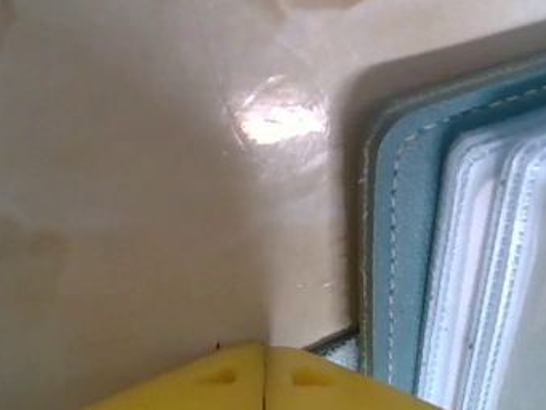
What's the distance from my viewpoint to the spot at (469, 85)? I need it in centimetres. around 8.0 cm
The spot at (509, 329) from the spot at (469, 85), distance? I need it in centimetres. around 3.8 cm
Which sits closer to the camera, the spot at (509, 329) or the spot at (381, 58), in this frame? the spot at (381, 58)
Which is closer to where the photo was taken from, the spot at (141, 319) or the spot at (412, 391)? the spot at (141, 319)
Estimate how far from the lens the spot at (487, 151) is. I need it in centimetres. around 7.7 cm
